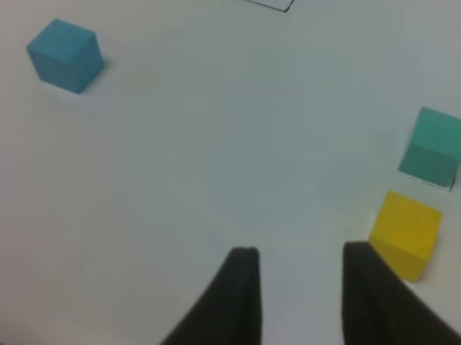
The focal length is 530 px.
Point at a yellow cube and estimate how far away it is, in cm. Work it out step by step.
Pixel: (405, 233)
Edge pixels: (374, 225), (433, 249)
Span in pixels = sqrt((433 - 374)**2 + (249 - 225)**2) = 64 px
Real span ~ 4.2 cm
Distance from the camera = focal length * real span / span in pixels = 530 * 4.2 / 64 = 34.8 cm
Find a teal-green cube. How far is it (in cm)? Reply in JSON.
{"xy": [438, 147], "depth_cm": 40.6}
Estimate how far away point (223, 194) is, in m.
0.410
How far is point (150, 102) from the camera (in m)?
0.462
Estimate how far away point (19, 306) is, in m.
0.347
